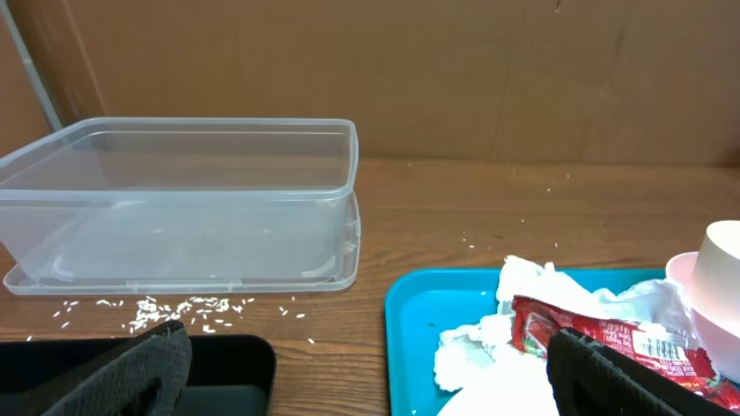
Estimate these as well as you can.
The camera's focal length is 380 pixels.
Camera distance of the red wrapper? 0.259 metres.
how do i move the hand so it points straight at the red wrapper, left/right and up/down Right 0.217 metres / down 0.139 metres.
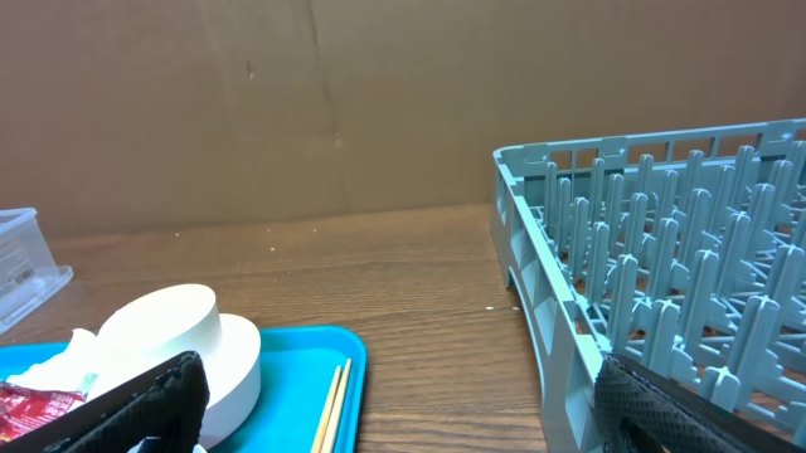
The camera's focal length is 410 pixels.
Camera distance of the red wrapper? 0.315 metres.
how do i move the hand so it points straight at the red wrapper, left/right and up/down Left 0.286 metres / down 0.189 metres.
